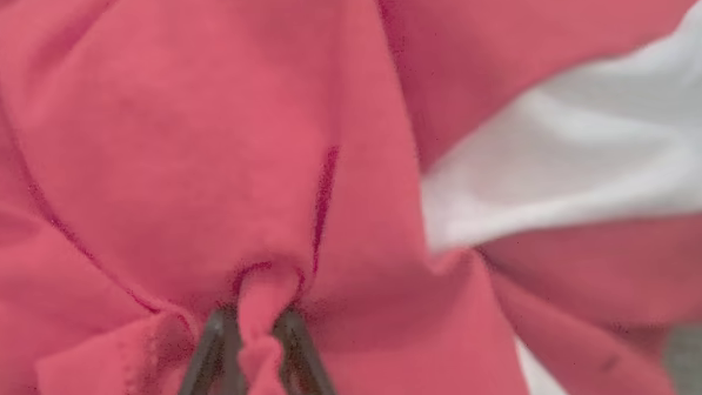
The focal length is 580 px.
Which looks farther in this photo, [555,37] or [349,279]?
[555,37]

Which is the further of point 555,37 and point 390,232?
point 555,37

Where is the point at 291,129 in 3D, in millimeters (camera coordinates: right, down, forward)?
(-11, -12, 100)

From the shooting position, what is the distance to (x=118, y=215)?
9.4 centimetres

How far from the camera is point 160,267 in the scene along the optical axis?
3.67 inches

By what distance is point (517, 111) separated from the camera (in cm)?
10.8

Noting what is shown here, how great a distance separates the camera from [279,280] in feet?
0.304

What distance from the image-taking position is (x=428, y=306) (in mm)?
94

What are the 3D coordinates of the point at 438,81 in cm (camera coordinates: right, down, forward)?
(1.5, -2.1, 11.0)

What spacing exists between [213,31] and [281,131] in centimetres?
2.2

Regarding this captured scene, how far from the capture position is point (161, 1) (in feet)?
0.334

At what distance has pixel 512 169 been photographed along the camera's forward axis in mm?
107

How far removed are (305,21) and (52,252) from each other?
5.9cm

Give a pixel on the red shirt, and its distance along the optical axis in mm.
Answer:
(159, 118), 96 mm

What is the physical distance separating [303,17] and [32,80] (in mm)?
54

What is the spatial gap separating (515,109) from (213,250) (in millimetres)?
58

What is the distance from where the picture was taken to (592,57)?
113mm
